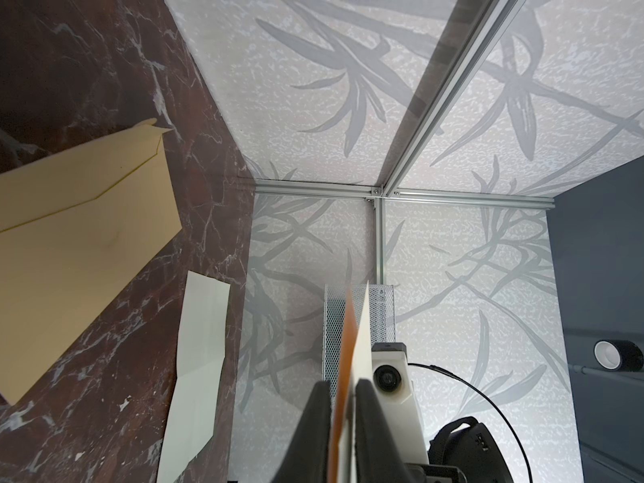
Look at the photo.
> Depth estimate for the point at (248, 59), please.
434mm or so.
> Estimate depth: the matte tan manila envelope at pixel (62, 234).
Estimated at 208mm.
> Depth comparison between the point at (143, 56) and the point at (48, 384): which is farther?
That would be the point at (143, 56).
> Determine whether the point at (30, 363) is positioned at a distance of less than 460mm from the camera. True or false?
True.
> What's the distance to the point at (536, 247) from the camera position?
Around 826mm.
> Which of the point at (405, 44) or the point at (297, 369) is the shorter distance from the camera?
It looks like the point at (405, 44) is nearer.
> Could you tell me how far apart the point at (143, 56) and the matte tan manila envelope at pixel (62, 234) really are?
roughly 186mm
